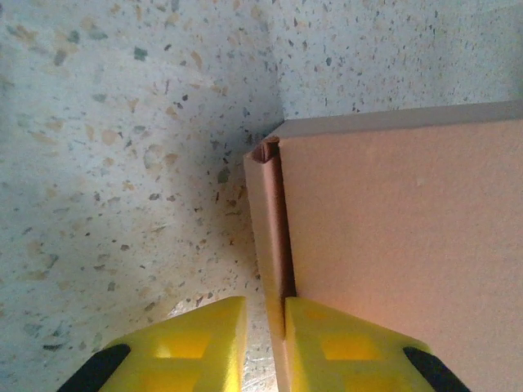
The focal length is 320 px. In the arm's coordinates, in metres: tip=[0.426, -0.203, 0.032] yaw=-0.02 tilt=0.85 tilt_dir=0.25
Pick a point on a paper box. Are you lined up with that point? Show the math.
Paper box: at (392, 246)
Where the gripper would land if it went straight down: (262, 310)
Error right in the image ~ 0.023 m
Error up in the image ~ 0.021 m
Image right, in the arm's axes = (cos(yaw), sin(yaw)) = (cos(-0.02), sin(-0.02)) = (1.000, -0.020)
Image up, in the arm's axes = (-sin(yaw), cos(yaw)) = (0.020, 1.000)
Move = error right * image right + error up * image up = 0.023 * (1.000, -0.020) + 0.021 * (0.020, 1.000) = (0.023, 0.021) m
Goal = tip + move = (0.426, -0.203) + (0.023, 0.021) = (0.449, -0.182) m
Distance to move = sqrt(0.023**2 + 0.021**2) = 0.031 m
Lined up (within 0.02 m)? 0.031 >= 0.02, so no
